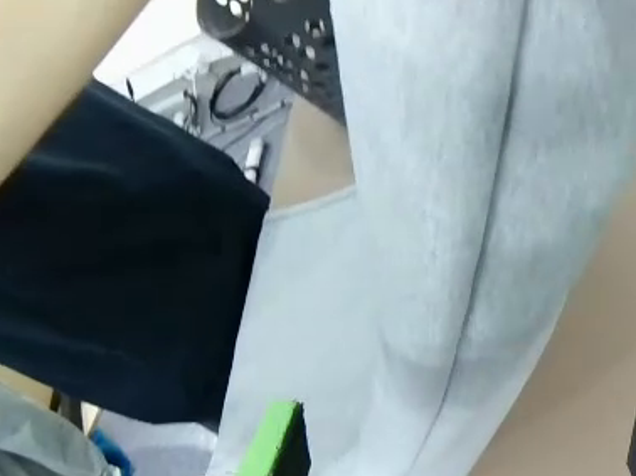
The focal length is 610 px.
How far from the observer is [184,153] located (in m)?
0.615

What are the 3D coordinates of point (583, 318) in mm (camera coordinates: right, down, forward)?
(182, 57, 390)

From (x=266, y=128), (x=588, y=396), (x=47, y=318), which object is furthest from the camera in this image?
(x=266, y=128)

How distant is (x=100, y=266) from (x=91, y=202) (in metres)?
0.057

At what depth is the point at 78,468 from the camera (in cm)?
183.8

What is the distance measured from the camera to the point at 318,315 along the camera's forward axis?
0.538m

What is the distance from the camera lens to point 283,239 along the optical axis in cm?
60.4

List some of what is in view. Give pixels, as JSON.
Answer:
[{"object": "pants", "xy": [502, 140]}]

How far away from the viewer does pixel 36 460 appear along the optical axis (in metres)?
1.768

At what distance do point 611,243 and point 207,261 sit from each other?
37.3 cm

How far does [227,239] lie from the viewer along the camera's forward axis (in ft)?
2.014

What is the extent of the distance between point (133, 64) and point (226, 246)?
620 millimetres

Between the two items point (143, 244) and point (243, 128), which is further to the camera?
point (243, 128)

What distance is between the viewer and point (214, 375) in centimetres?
60.4

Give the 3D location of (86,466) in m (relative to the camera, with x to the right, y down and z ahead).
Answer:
(-0.786, 0.769, 1.854)

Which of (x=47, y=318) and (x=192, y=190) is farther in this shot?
(x=192, y=190)

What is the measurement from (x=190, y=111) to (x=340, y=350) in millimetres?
2206

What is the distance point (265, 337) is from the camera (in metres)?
0.564
